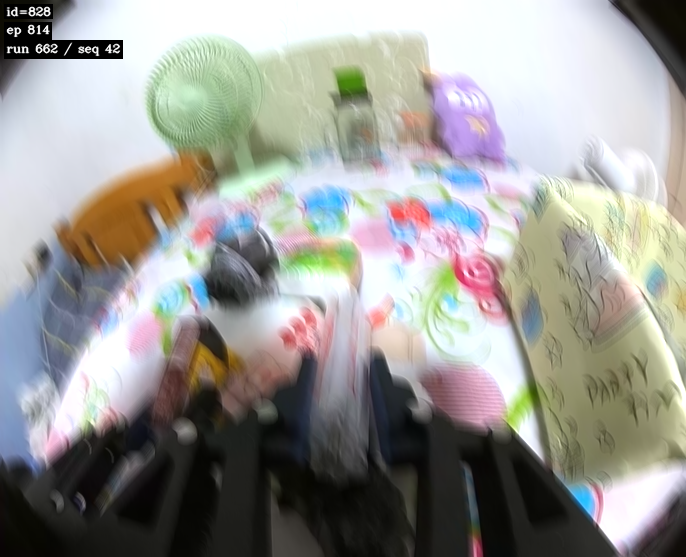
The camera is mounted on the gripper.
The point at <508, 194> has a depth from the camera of three hundred five millimetres.
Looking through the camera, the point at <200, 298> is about two hundred forty-six millimetres away.
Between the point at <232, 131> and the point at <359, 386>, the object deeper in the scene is the point at <232, 131>.
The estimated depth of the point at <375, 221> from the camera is two hundred ninety-one millimetres.
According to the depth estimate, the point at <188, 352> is one hundred twenty-six millimetres from the camera.
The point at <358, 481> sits ninety-four millimetres from the camera.
